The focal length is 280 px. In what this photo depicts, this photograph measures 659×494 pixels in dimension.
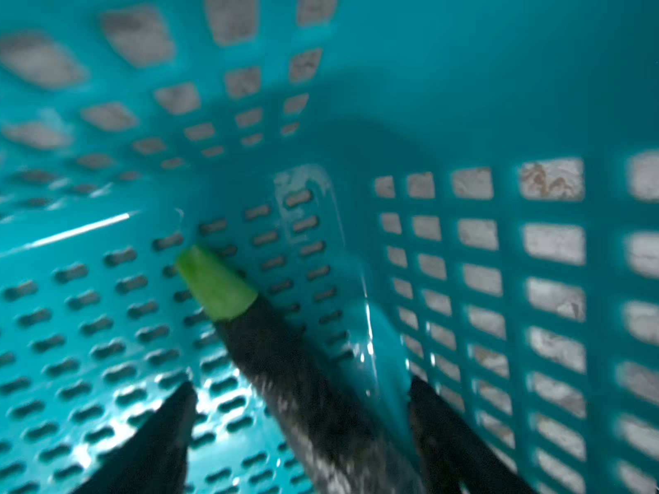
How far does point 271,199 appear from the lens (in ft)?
0.303

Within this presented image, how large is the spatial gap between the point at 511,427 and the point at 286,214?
8.3 centimetres

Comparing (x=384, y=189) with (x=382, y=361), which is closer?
(x=384, y=189)

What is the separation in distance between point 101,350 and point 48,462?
0.044 meters

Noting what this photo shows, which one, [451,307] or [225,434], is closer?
[451,307]

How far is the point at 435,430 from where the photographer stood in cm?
7.7

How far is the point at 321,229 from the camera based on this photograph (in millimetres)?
100

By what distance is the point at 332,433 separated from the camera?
0.089 meters

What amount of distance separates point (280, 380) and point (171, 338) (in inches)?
1.65

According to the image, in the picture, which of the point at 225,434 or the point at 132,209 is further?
the point at 225,434

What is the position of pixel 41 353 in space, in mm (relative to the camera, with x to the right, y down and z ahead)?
(-95, 33, 83)

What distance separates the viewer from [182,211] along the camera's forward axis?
0.279ft

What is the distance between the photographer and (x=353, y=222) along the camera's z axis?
0.328 ft

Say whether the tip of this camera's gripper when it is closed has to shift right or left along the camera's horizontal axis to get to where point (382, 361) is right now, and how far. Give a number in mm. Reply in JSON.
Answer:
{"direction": "right", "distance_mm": 32}

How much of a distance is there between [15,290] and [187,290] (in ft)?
0.167

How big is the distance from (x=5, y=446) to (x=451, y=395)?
0.491 ft

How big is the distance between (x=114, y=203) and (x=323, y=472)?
10.0 centimetres

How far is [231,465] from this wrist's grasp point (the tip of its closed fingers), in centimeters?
5.0

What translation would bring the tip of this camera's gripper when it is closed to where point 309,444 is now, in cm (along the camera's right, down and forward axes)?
(0.4, 0.9, -0.8)

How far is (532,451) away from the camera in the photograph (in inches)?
2.88

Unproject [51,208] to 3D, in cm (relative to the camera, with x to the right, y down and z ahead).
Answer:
(-8.0, -1.0, 7.2)

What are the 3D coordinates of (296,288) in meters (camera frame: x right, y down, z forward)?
(-0.013, 0.014, 0.102)

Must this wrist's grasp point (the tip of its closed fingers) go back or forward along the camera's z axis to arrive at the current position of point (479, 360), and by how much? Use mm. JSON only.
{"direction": "back", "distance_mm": 19}

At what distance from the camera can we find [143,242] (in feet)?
0.276

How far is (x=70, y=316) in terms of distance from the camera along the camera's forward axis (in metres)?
0.083
